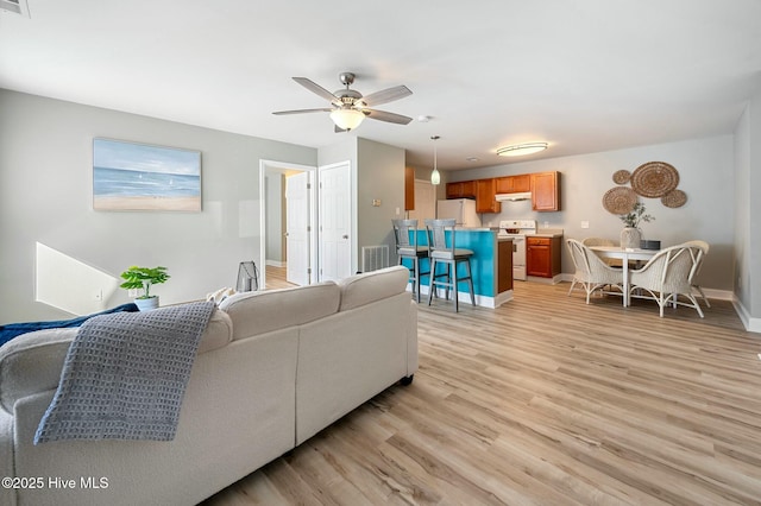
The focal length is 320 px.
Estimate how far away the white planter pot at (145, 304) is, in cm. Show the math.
Edge pixels: (134, 303), (159, 299)
Physical span ≈ 18.9 cm
Span in the image = √((159 - 134)² + (303 - 299)²) = 25 px
Depth = focal length · physical span / span in the image = 320 · 18.9 / 25 = 241.9 cm
